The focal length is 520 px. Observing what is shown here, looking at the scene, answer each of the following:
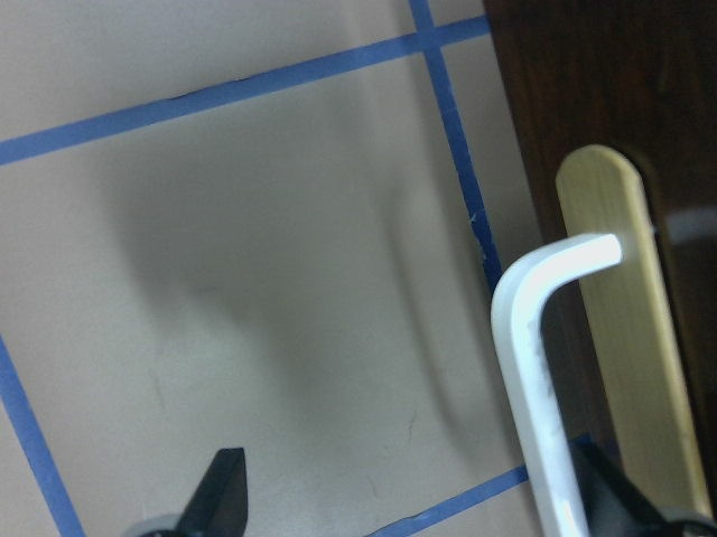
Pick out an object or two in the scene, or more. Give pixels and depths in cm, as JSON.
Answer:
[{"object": "pale strip", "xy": [611, 324], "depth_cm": 18.3}, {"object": "white bent rod", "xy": [532, 370], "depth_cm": 16.7}]

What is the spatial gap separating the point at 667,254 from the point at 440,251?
0.14m

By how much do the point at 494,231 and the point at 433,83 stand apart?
0.09 metres

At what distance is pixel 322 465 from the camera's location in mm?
284

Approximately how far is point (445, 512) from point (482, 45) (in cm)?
26.1

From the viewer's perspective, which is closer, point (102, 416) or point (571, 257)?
point (571, 257)

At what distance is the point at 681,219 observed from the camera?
0.500 feet

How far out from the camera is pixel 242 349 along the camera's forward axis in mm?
267

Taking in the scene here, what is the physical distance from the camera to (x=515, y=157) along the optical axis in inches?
11.27

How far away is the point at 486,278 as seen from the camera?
0.29m

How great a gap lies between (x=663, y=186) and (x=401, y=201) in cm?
14.0

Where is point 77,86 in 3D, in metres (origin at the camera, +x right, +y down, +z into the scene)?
(-0.131, -0.082, 0.235)

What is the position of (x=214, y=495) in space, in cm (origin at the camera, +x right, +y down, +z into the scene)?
(-3.4, 5.1, 11.7)

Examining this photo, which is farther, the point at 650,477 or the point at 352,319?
the point at 352,319

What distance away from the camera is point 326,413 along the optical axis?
11.05 inches

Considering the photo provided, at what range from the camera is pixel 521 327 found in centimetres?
16.5

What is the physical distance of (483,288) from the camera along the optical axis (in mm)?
292

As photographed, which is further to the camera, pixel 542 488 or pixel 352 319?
pixel 352 319
